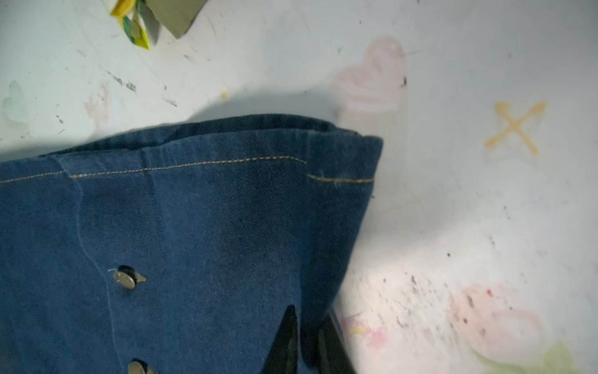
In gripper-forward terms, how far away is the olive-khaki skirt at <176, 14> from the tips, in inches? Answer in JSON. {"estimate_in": 3}
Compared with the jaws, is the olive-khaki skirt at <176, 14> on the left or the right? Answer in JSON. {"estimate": "left"}
